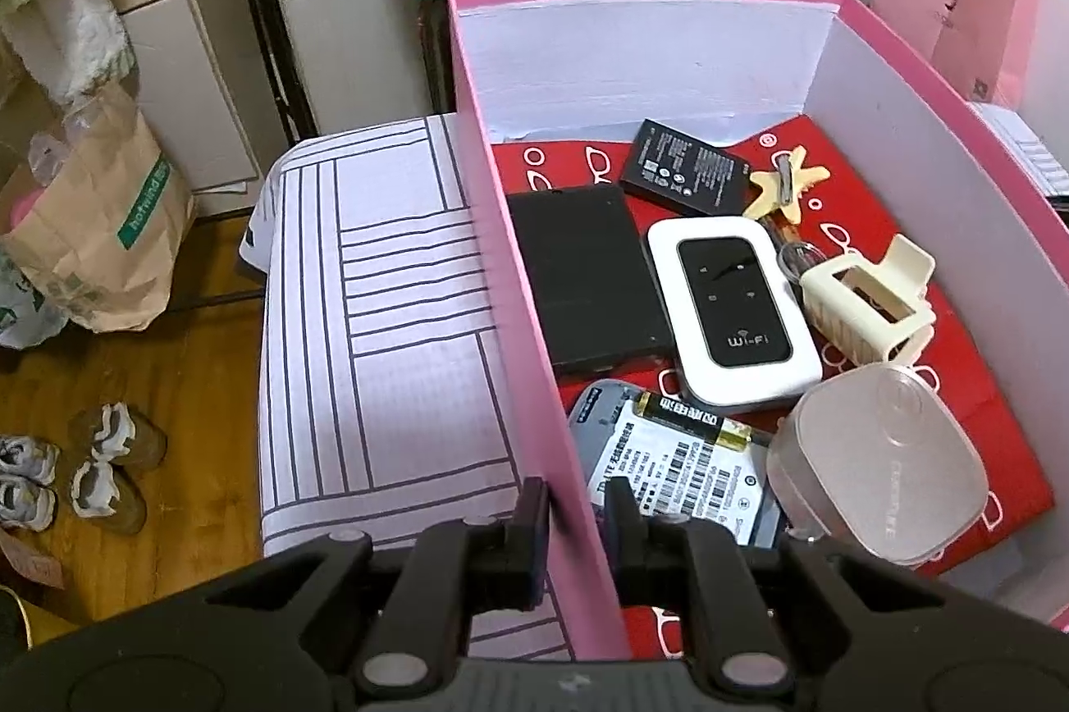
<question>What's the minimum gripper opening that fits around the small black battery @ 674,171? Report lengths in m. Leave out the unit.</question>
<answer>0.066</answer>
